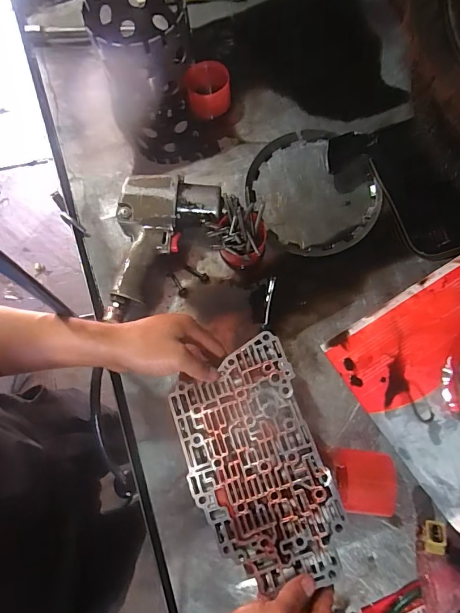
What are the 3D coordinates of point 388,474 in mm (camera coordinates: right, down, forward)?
(171, 181, 426)

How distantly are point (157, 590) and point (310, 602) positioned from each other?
89.4cm

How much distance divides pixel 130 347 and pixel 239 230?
0.24 m

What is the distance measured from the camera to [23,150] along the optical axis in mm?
1628

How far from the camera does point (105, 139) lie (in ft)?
2.03

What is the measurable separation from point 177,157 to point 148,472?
1.755 feet

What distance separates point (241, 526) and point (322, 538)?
0.261 feet

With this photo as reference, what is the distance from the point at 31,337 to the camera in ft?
1.19

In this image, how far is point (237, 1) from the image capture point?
0.69 m

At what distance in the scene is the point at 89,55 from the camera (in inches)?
26.96

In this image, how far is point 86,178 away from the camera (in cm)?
59.2

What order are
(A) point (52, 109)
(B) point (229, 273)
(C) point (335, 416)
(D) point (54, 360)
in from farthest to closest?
(A) point (52, 109)
(B) point (229, 273)
(C) point (335, 416)
(D) point (54, 360)

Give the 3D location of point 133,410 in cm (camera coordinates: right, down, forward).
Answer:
(-12.0, 12.9, 49.0)

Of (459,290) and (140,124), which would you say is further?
(140,124)

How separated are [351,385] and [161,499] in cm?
26.6

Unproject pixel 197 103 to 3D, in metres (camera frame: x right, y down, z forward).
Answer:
(-0.047, -0.301, 0.586)

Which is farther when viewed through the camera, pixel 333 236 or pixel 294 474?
pixel 333 236

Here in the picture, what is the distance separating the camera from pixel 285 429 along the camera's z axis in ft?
1.38

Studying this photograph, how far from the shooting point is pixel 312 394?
0.50 meters

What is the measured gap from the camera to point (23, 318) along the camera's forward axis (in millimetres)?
364

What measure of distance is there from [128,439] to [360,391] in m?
0.29

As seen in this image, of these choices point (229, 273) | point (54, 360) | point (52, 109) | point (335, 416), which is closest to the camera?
point (54, 360)

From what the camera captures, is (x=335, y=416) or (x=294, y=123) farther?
(x=294, y=123)
